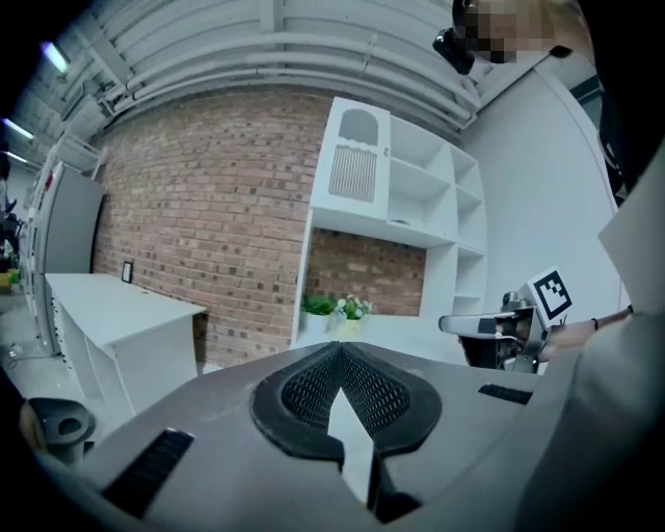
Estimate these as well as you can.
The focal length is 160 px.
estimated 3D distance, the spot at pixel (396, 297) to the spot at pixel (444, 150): 962 millimetres
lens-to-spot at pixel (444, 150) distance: 707 millimetres
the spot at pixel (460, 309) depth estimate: 813 millimetres
